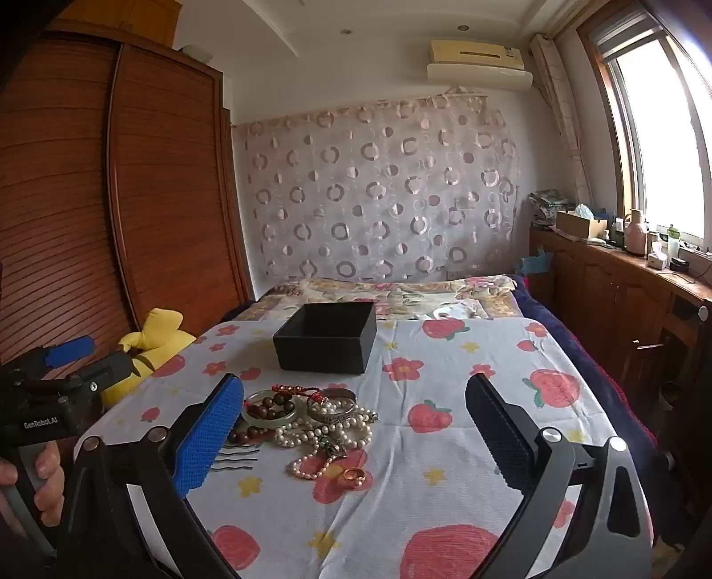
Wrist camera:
(1) Need depth of the spot at pixel (407, 173) from the camera.
A. 14.088 metres
B. 7.289 metres
C. 1.952 metres
D. 3.772 metres
Solution: C
(2) Need depth of the spot at pixel (466, 483) from the camera.
A. 0.310 metres
B. 0.185 metres
Solution: B
(3) Need depth of the spot at pixel (260, 137) from the camera.
A. 0.285 metres
B. 1.046 metres
C. 0.546 metres
D. 2.002 metres
Solution: D
(4) Need depth of the spot at pixel (410, 381) from the camera.
A. 0.577 metres
B. 0.337 metres
Solution: B
(5) Need depth of the spot at pixel (532, 481) from the camera.
A. 0.105 metres
B. 0.459 metres
C. 0.219 metres
D. 0.050 metres
Solution: D
(6) Need depth of the spot at pixel (324, 117) from the camera.
A. 1.179 metres
B. 2.999 metres
C. 4.785 metres
D. 1.880 metres
Solution: D
(7) Estimate the camera's range to the spot at pixel (199, 432).
A. 0.070 metres
B. 0.206 metres
C. 0.120 metres
D. 0.354 metres
Solution: A
